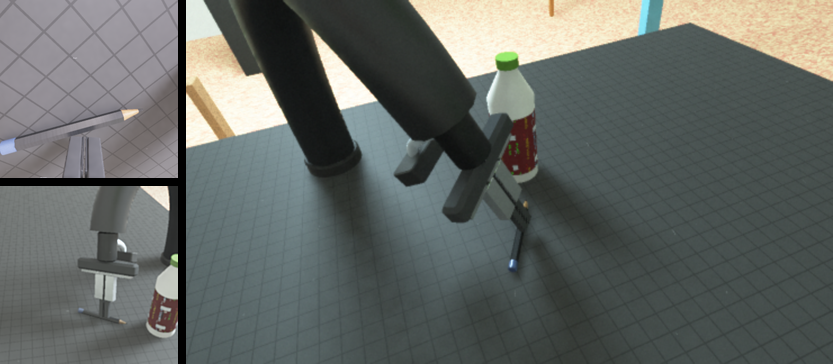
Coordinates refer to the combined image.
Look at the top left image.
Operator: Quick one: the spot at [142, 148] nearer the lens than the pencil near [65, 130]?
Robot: No
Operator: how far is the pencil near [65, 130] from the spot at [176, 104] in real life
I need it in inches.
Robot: Roughly 4.2 in
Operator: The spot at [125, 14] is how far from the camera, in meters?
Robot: Roughly 0.097 m
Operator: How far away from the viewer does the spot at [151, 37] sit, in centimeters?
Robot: Roughly 11.1 cm
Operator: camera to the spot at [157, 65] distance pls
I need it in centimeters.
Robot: Roughly 12.6 cm
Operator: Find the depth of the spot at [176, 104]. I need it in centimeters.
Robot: Roughly 15.7 cm
